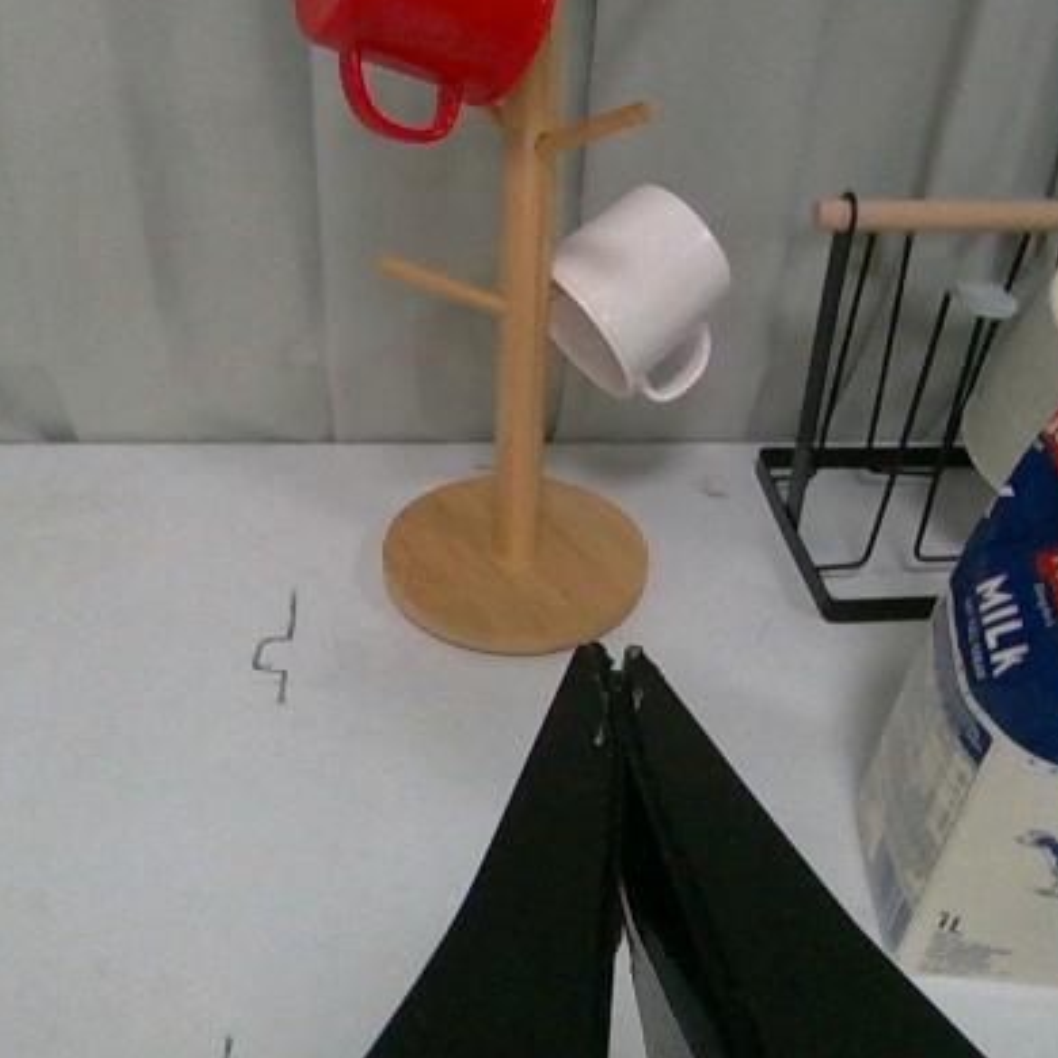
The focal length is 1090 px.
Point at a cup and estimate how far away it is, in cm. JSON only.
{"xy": [638, 275], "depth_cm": 45.0}
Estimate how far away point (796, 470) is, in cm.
53.1
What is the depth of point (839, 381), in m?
0.579
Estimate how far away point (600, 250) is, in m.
0.454
